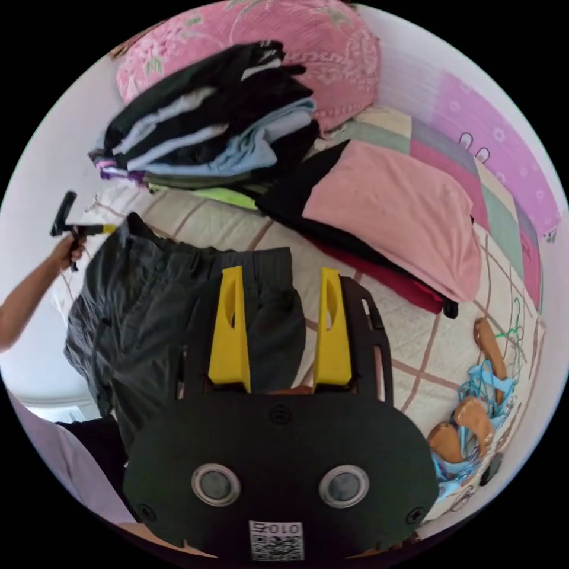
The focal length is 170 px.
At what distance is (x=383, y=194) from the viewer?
0.695 feet

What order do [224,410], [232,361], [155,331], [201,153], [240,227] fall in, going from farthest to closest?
[240,227] > [155,331] > [201,153] > [232,361] > [224,410]

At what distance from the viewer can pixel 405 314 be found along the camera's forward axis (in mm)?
269

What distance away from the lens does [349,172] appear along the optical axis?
22.9 centimetres

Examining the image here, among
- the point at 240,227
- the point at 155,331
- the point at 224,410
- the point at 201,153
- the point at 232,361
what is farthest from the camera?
the point at 240,227

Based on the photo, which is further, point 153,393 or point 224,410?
point 153,393

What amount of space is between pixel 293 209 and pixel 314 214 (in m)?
0.04

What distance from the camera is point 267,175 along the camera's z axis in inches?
9.98

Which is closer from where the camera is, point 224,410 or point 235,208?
point 224,410

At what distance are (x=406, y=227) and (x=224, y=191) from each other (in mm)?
335

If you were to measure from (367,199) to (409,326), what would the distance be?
0.797ft

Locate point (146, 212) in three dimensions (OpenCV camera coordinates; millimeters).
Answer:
(-448, -251, 385)

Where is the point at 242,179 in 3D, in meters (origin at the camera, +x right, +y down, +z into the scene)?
(-0.078, -0.200, 0.254)

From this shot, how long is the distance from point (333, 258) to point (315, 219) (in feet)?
0.35

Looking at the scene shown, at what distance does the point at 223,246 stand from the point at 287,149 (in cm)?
23.1

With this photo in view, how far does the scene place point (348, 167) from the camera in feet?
0.77

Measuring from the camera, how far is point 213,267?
0.28 metres

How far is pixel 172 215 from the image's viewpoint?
366 millimetres

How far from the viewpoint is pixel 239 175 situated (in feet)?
0.82

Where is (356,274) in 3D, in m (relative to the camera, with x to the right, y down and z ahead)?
(0.137, -0.030, 0.299)

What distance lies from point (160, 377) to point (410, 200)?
0.54 meters

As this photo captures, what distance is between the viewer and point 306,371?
0.838ft

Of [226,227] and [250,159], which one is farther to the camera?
[226,227]
